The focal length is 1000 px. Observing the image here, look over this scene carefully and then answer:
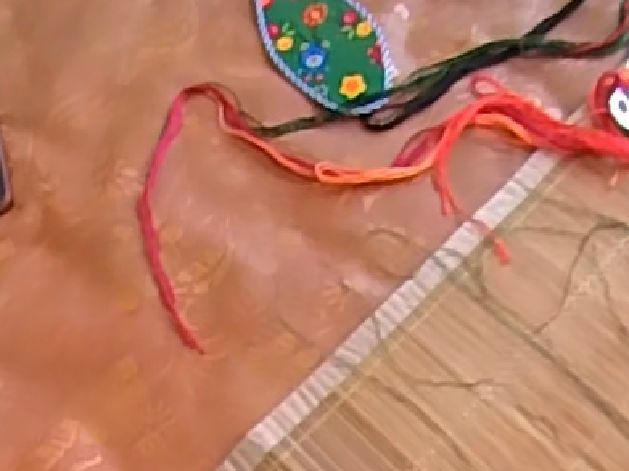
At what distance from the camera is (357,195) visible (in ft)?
2.079

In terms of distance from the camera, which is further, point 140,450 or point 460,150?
point 460,150

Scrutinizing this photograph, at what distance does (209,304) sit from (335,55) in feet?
0.657

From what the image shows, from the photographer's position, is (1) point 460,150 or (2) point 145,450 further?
(1) point 460,150

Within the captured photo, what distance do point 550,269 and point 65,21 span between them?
1.254 ft

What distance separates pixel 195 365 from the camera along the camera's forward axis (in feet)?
1.929

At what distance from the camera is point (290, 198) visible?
636 mm

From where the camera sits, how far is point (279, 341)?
0.594 m

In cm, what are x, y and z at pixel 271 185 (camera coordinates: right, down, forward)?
(-2.8, -3.2, 64.0)

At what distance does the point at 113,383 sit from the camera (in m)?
0.582

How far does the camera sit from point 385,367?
58.1cm

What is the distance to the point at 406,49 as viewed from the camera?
2.267 ft

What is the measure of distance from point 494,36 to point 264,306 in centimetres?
25.8

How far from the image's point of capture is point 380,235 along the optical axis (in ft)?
2.048

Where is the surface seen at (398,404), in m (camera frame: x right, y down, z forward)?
(0.048, 0.097, 0.571)

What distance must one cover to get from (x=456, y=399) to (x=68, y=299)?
0.241m

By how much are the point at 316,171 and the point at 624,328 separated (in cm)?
21.3

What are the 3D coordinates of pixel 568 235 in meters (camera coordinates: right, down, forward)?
(0.159, 0.000, 0.620)

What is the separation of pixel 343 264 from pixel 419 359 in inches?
3.02

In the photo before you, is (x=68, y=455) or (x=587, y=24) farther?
(x=587, y=24)

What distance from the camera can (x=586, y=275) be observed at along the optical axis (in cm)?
60.5
